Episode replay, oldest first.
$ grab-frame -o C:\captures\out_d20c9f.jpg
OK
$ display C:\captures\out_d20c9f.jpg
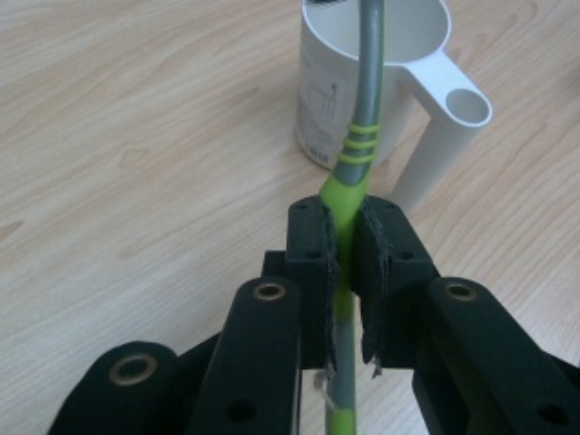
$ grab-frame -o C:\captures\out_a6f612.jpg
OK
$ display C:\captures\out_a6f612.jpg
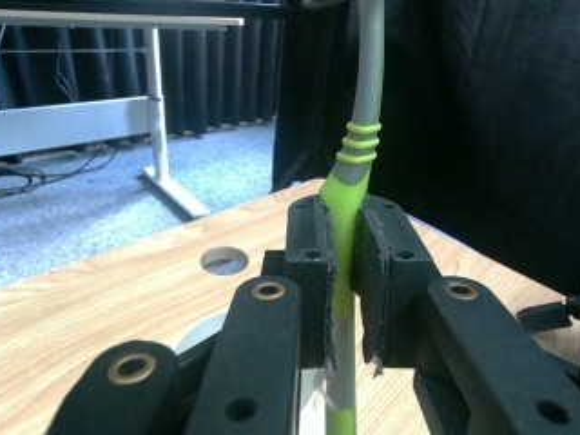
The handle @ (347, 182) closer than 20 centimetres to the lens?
Yes
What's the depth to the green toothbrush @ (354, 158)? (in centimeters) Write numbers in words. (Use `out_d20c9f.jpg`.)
Ten centimetres
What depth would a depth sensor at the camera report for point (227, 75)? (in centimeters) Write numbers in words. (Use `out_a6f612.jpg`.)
Two hundred thirty-three centimetres
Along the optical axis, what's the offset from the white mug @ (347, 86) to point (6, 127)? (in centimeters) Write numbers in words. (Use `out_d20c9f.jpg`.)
Seven centimetres
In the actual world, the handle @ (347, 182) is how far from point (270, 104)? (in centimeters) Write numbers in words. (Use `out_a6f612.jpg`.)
Two hundred sixty-one centimetres
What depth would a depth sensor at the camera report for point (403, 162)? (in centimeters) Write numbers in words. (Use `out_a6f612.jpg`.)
One hundred thirty-six centimetres
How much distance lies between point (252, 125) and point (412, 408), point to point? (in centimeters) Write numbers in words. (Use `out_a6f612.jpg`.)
Two hundred forty-three centimetres
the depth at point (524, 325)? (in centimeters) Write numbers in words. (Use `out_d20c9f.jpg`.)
Twenty-three centimetres
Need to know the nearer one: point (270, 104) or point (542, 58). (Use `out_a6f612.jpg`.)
Point (542, 58)
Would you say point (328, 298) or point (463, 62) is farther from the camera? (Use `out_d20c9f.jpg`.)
Point (463, 62)
